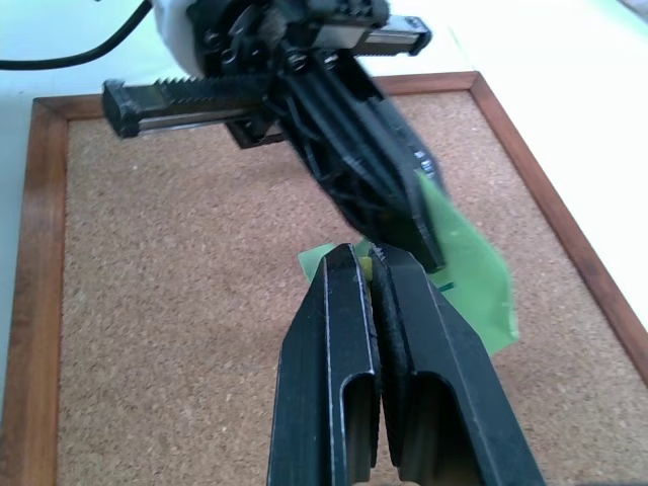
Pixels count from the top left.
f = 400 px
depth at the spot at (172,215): 207 millimeters
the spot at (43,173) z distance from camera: 207 millimeters
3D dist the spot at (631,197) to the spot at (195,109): 304 millimeters
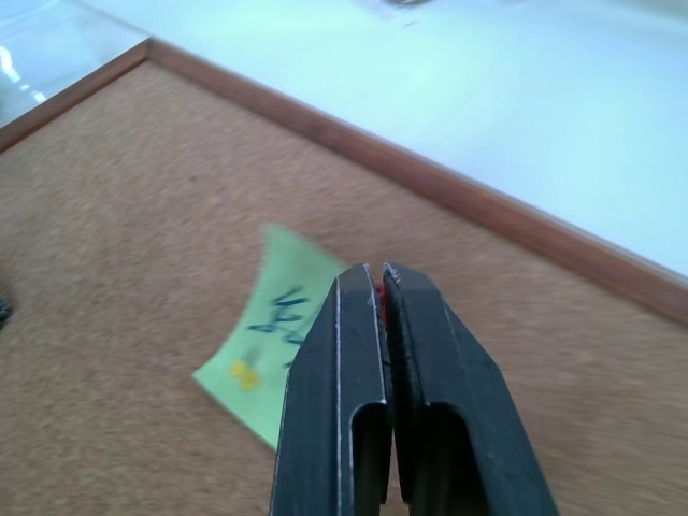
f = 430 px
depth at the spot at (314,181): 216 millimeters
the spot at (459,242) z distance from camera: 187 millimeters
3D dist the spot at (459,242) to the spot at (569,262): 46 millimeters
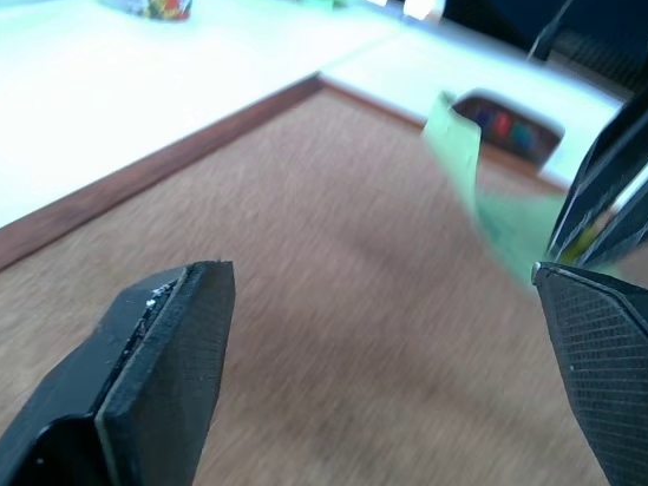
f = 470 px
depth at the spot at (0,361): 145 millimeters
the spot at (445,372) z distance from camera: 178 millimeters
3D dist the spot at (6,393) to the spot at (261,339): 80 millimeters
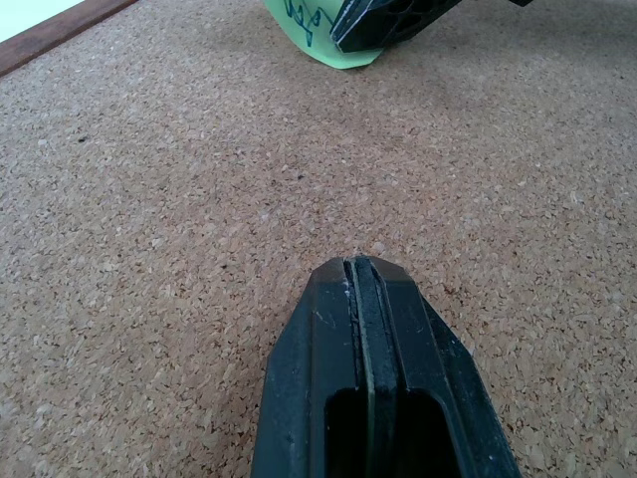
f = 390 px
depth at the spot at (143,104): 150 millimeters
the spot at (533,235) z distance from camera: 119 millimeters
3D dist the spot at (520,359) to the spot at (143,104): 153 millimeters
